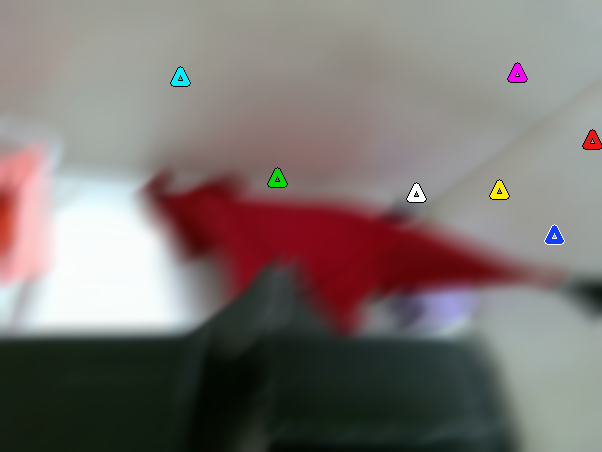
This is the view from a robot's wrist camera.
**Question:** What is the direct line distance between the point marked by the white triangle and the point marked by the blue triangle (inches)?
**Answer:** about 12.5 inches

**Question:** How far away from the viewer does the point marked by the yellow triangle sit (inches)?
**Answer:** about 35.9 inches

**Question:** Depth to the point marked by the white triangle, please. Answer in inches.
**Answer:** about 37.9 inches

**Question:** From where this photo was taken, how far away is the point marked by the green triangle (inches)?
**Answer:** about 29.7 inches

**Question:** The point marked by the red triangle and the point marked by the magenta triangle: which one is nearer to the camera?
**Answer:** the point marked by the magenta triangle

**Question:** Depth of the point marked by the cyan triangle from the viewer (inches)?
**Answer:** about 19.7 inches

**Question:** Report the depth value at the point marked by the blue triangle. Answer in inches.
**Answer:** about 31.7 inches

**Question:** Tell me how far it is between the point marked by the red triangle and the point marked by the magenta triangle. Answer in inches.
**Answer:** about 10.3 inches

